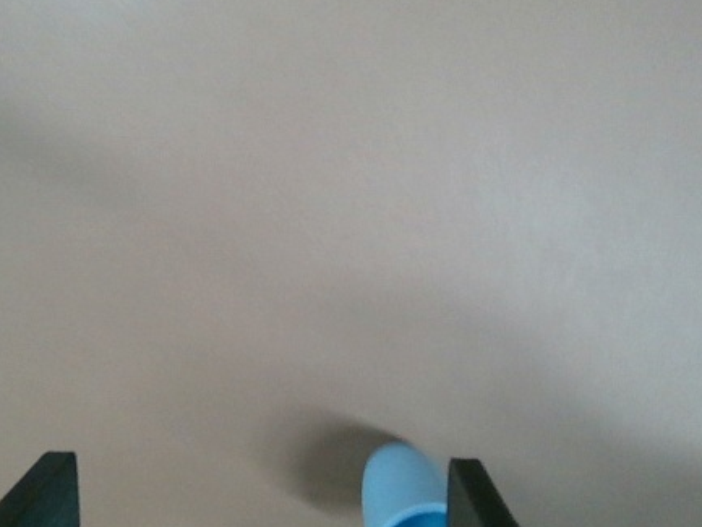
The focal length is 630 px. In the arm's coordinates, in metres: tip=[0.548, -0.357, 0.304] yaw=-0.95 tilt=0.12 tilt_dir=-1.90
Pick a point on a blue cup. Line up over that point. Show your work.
Blue cup: at (404, 484)
Where the gripper would land: (261, 265)
Error right in the picture ≈ 0.093 m
Error up in the picture ≈ -0.143 m
Picture right, in the arm's axes = (cos(yaw), sin(yaw)) = (cos(-0.95), sin(-0.95)) = (0.582, -0.813)
Picture up, in the arm's axes = (-sin(yaw), cos(yaw)) = (0.813, 0.582)
Move = error right * picture right + error up * picture up = 0.093 * (0.582, -0.813) + (-0.143) * (0.813, 0.582) = (-0.062, -0.159) m
Target = tip + move = (0.548, -0.357) + (-0.062, -0.159) = (0.486, -0.516) m
Distance to move = sqrt((-0.062)^2 + (-0.159)^2) = 0.171 m
Already lined up (within 0.02 m)? 0.171 >= 0.02, so no
